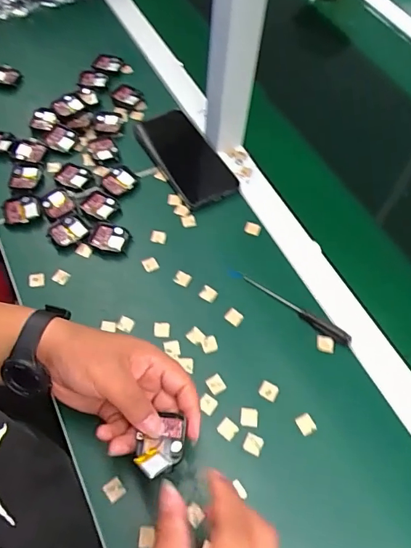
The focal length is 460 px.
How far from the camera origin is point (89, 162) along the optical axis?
2.020 ft

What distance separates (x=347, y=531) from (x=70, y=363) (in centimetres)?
30.1

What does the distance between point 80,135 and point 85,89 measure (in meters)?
0.095

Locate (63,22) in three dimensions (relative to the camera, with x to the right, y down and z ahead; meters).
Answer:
(-0.248, -0.438, 0.804)

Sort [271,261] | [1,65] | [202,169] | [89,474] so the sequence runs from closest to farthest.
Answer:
[89,474]
[271,261]
[202,169]
[1,65]

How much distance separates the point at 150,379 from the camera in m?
0.395

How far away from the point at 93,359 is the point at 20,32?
64.8 cm

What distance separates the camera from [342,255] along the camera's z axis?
2.038 feet

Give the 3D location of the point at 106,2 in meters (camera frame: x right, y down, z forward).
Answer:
(-0.179, -0.489, 0.830)

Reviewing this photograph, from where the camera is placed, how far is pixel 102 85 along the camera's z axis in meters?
0.693

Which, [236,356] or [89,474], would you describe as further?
[236,356]

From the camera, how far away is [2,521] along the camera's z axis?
12.34 inches

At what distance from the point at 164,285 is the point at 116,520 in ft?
0.783

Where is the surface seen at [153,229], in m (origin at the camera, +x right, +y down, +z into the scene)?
(-0.064, -0.055, 0.567)

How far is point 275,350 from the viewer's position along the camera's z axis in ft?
1.622

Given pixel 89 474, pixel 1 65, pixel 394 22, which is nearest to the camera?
pixel 89 474

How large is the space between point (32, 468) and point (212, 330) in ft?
0.718

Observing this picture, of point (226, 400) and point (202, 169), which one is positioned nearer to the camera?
point (226, 400)

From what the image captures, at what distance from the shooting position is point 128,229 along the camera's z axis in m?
0.559

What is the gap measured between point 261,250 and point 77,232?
22.2 cm

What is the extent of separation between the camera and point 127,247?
0.546m

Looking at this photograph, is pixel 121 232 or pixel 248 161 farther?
pixel 248 161

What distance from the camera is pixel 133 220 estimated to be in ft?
1.865
